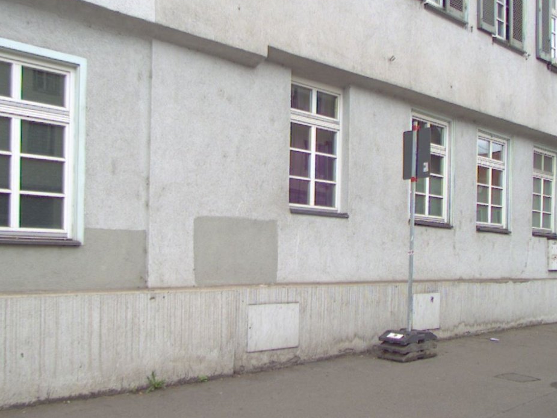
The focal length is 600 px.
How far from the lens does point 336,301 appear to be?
768cm

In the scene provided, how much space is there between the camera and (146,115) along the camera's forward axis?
19.9ft

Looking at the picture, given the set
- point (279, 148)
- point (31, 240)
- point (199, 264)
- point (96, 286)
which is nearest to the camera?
point (31, 240)

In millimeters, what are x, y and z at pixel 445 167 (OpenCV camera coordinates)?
(2695, -631, 9979)

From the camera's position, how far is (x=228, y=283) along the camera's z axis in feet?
21.5

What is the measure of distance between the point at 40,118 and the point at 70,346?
2.00 m

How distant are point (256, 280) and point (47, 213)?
2500 millimetres

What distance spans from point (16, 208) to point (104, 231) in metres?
0.82

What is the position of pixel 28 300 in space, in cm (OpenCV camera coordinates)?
(-215, 75, 496)

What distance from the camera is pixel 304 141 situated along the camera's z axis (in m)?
8.10

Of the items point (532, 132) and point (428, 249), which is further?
point (532, 132)

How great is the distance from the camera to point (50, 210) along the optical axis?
5.45 m

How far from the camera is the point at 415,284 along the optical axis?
889cm

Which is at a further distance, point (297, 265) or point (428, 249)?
point (428, 249)

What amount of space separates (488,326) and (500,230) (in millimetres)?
1698

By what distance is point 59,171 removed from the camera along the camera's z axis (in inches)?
215

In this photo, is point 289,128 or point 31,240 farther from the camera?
point 289,128

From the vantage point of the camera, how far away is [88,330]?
5301 mm

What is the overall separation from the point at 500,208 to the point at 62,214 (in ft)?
27.2

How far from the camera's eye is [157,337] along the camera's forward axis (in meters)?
5.80

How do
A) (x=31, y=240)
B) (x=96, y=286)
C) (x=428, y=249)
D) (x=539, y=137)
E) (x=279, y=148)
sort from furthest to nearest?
(x=539, y=137) > (x=428, y=249) > (x=279, y=148) > (x=96, y=286) > (x=31, y=240)

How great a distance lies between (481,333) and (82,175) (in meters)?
7.24

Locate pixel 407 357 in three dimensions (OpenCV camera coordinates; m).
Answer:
(1.63, 1.81, 7.57)
